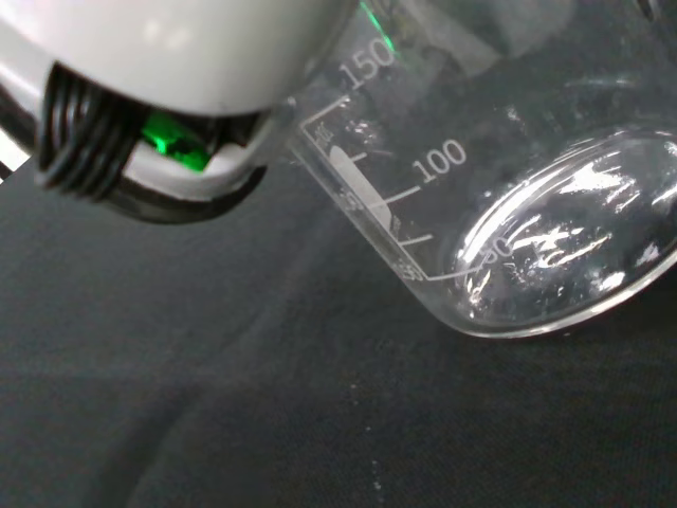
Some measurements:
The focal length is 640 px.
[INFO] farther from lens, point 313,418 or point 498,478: Point 313,418
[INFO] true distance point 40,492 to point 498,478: 0.132 m
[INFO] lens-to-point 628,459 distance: 0.099 m
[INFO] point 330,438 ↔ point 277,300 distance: 0.060 m
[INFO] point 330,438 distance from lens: 0.135 m
